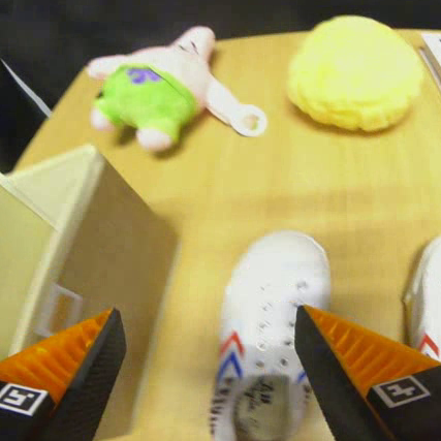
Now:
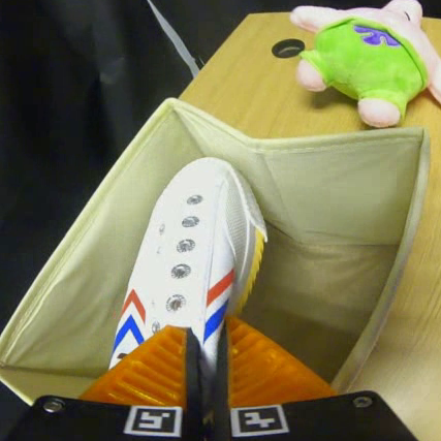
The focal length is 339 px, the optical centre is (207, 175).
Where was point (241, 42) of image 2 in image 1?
[74, 95]
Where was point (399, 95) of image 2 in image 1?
[166, 121]
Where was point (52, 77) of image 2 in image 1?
out of view
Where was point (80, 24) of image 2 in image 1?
out of view
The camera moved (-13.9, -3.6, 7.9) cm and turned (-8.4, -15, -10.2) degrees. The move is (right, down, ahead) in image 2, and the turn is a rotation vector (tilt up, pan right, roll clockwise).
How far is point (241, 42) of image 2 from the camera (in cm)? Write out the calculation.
Match in image 1: (74, 95)
Lens distortion: too large to triangulate
Estimated depth ≈ 61.5 cm
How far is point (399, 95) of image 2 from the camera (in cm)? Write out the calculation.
Match in image 1: (166, 121)
Lens distortion: too large to triangulate
Estimated depth ≈ 33.6 cm
